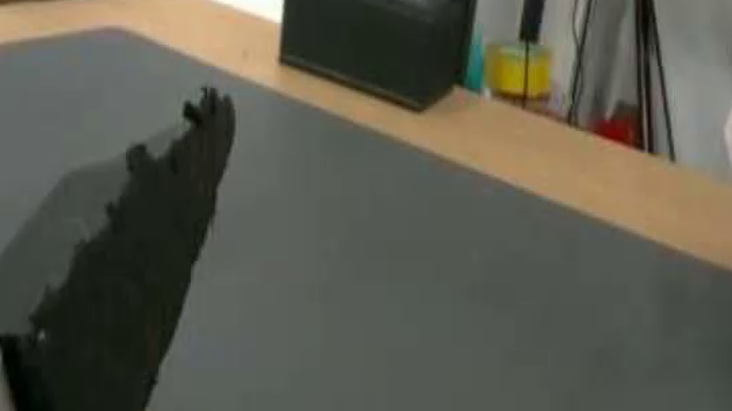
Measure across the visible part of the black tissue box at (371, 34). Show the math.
Actual size ≈ 23.6 cm
Edges: (283, 8), (462, 62)
Apparent size = sqrt((462 - 283)^2 + (62 - 8)^2) = 187 px
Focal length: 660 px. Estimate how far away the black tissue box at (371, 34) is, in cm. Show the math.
Distance from the camera = focal length * actual size / apparent size = 660 * 23.6 / 187 = 83.3 cm
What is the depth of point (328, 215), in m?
0.54
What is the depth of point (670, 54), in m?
3.07
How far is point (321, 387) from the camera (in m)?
0.38
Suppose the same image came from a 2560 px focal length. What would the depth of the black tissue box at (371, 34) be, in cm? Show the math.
Distance from the camera = focal length * actual size / apparent size = 2560 * 23.6 / 187 = 323.1 cm
